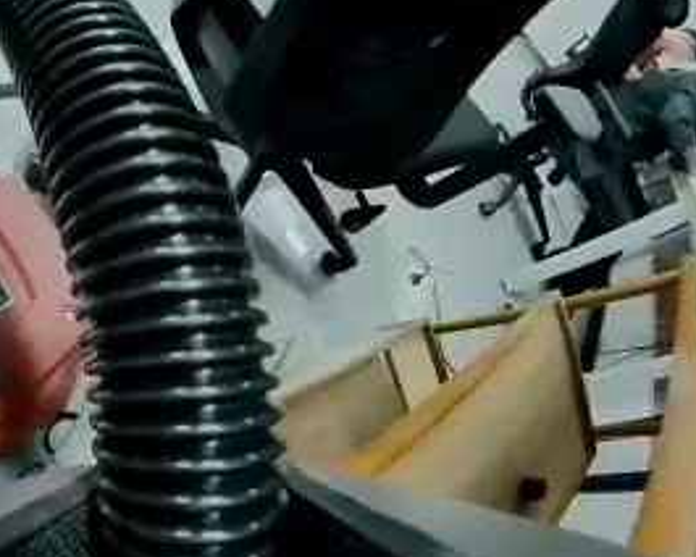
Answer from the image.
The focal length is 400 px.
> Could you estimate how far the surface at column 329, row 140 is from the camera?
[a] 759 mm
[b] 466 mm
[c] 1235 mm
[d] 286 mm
b
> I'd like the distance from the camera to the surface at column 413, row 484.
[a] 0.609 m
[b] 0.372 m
b
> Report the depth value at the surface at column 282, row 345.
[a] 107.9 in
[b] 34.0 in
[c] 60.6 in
b
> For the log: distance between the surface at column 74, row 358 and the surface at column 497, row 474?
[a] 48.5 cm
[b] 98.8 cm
a
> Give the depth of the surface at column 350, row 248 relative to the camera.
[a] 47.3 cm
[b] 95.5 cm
b
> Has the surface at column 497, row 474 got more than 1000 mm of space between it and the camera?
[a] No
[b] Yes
a
